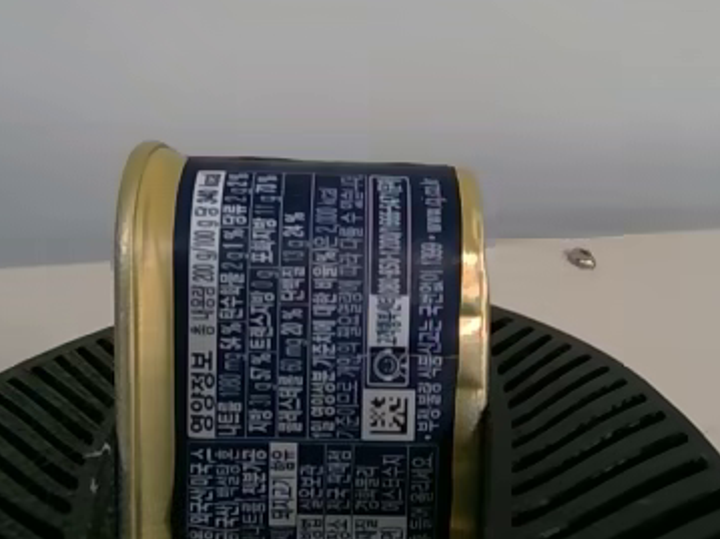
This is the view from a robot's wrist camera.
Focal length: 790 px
**Work out how far pixel (29, 335) is from the camera's viewpoint.**
approximately 25.7 cm

**From the camera, how far is pixel (598, 103)?**
approximately 40.8 cm

**Which lies at a shorter distance from the camera: pixel (267, 313) or pixel (235, 45)?**
pixel (267, 313)

**Pixel (219, 173): less than 6 cm from camera? Return a boolean.**
false

**Guess how far pixel (388, 515) is from the lens.**
approximately 9.9 cm

**how far is it pixel (388, 515) to pixel (598, 103)**
approximately 35.1 cm

**What distance separates pixel (668, 341) from the camera?**
approximately 33.6 cm

